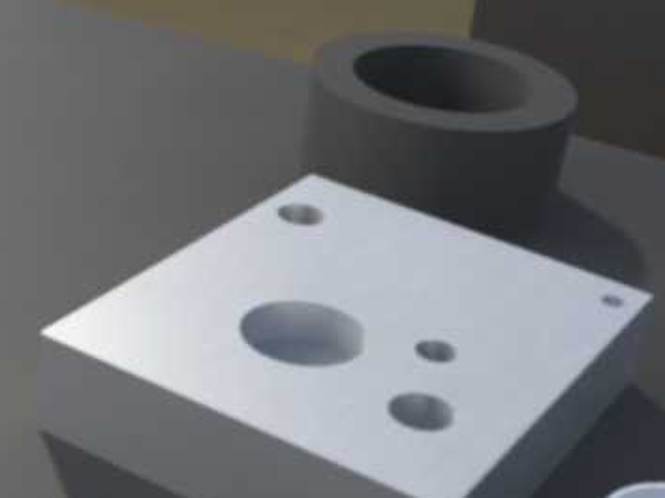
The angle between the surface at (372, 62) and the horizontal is 90°.
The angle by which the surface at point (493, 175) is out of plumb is 0°.
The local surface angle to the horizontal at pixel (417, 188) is 90°.
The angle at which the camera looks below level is 26°.
